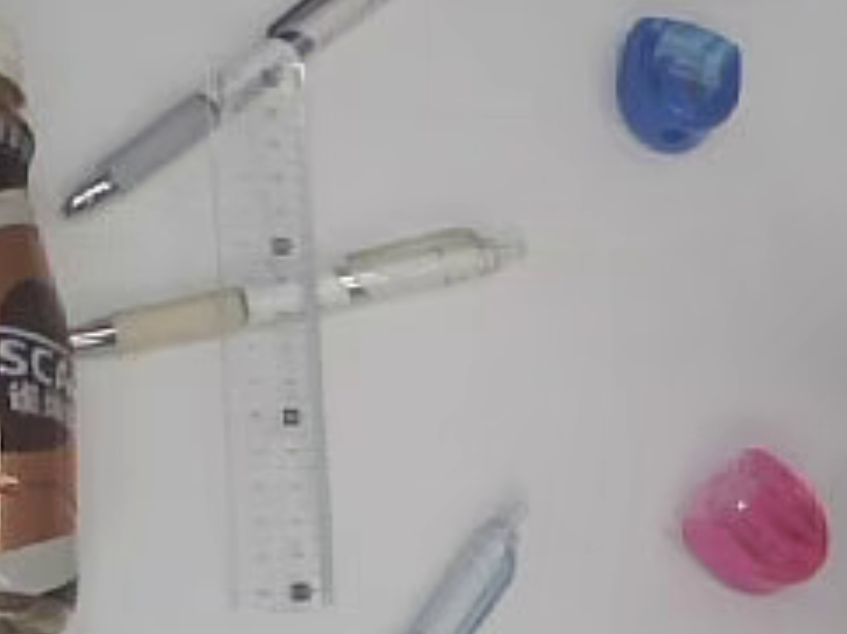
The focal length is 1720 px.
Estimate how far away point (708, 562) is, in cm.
51.4
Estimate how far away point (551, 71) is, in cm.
54.7
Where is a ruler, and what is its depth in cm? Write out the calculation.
Position in the image: (260, 152)
Edge pixels: (260, 54), (284, 611)
Size in the image = sqrt((284 - 260)^2 + (611 - 54)^2) = 558 px
Actual size ≈ 16.5 cm
Distance = focal length * actual size / size in the image = 1720 * 16.5 / 558 = 50.9 cm
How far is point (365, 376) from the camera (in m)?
0.500
